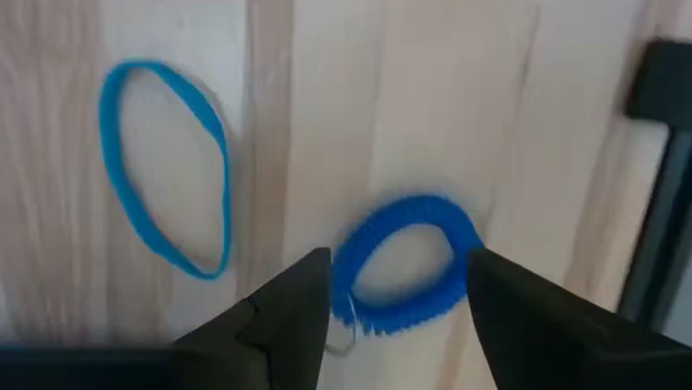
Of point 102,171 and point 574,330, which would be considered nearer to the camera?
point 574,330

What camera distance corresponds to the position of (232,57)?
129 millimetres

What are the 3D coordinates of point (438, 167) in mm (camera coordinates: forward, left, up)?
(137, -32, 9)

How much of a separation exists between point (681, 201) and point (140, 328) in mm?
205

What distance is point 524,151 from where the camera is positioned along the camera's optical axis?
0.135 metres

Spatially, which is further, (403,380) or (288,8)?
(403,380)

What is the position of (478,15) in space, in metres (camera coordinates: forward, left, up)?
(0.124, -0.042, 0.057)

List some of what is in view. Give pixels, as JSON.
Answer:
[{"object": "thin blue band", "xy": [164, 168]}, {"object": "blue coiled ring", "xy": [403, 269]}]

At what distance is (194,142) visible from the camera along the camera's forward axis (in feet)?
0.447

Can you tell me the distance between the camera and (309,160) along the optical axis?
13.7 cm

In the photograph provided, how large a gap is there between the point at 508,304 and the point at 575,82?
3.49 inches

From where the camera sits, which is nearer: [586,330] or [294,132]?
[586,330]

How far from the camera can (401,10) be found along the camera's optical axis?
12.4cm

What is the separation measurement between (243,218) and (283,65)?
0.177ft

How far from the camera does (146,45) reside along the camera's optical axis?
0.128 metres

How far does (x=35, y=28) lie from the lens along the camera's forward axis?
0.127 m

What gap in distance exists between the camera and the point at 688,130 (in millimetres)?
125
